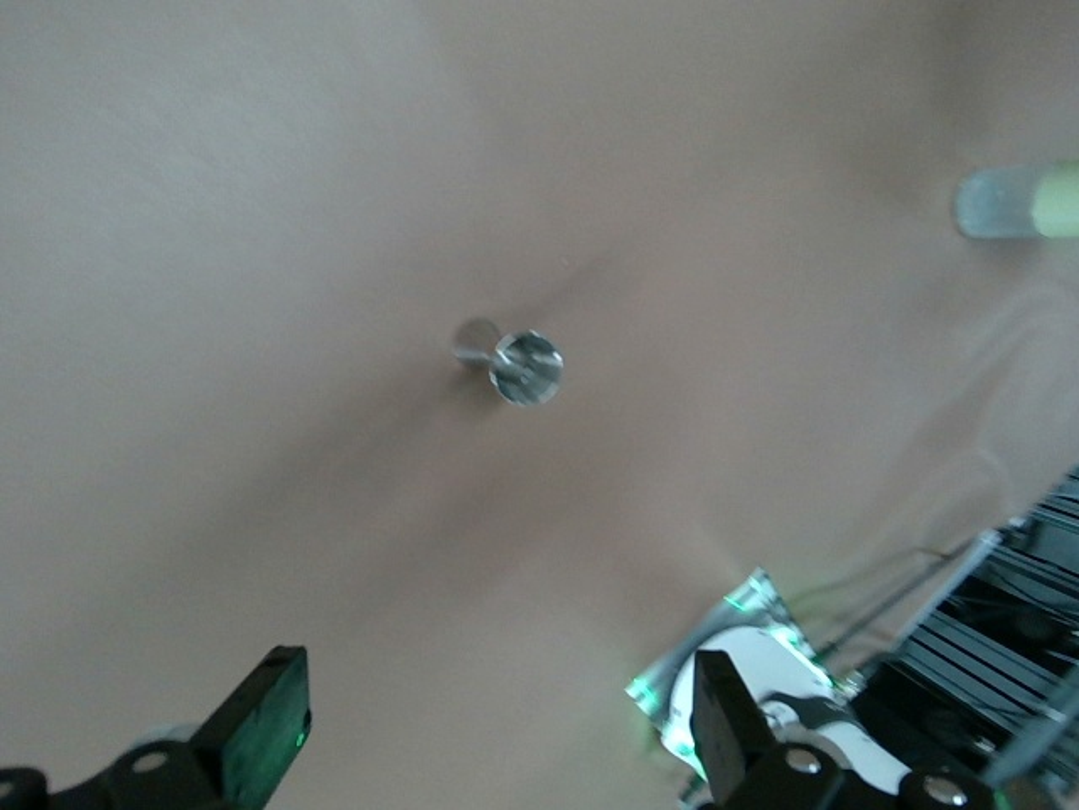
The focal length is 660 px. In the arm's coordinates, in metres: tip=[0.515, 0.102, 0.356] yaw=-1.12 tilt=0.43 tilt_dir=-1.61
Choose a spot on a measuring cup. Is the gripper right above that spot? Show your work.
Measuring cup: pixel (525, 363)
Going straight down, the gripper lands at: (350, 371)
Offset right in the image ≈ 0.100 m
Offset up in the image ≈ 0.017 m
Image right, in the arm's axes = (cos(yaw), sin(yaw)) = (cos(-1.12), sin(-1.12)) = (0.436, -0.900)
Image up, in the arm's axes = (-sin(yaw), cos(yaw)) = (0.900, 0.436)
Move = offset right * image right + offset up * image up = 0.100 * (0.436, -0.900) + 0.017 * (0.900, 0.436) = (0.059, -0.083) m
Goal = tip + move = (0.515, 0.102) + (0.059, -0.083) = (0.574, 0.019) m
Length of the move = sqrt(0.059^2 + (-0.083)^2) = 0.102 m
Lined up (within 0.02 m)? 0.102 >= 0.02, so no
